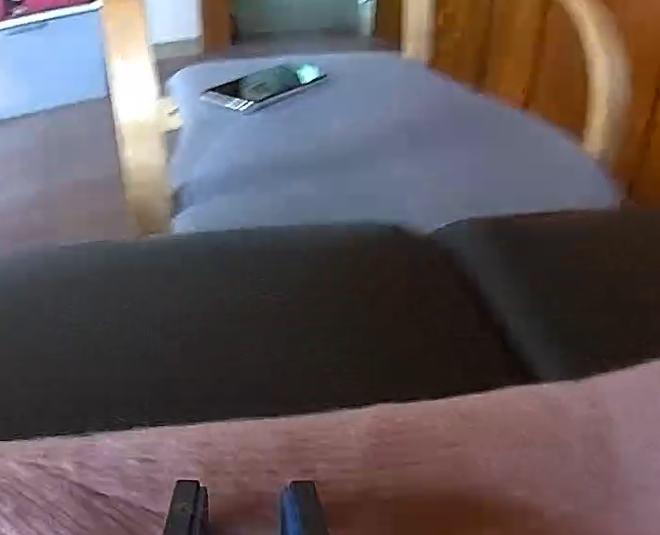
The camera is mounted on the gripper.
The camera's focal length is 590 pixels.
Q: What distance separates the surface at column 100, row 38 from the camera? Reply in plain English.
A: The surface at column 100, row 38 has a depth from the camera of 67.5 inches.
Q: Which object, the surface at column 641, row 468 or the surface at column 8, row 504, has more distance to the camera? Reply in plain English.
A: Checking the surface at column 641, row 468 against the surface at column 8, row 504, the farther from the camera turns out to be the surface at column 641, row 468.
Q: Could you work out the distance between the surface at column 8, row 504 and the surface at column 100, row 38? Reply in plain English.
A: The actual distance between the surface at column 8, row 504 and the surface at column 100, row 38 is close to 75.3 inches.
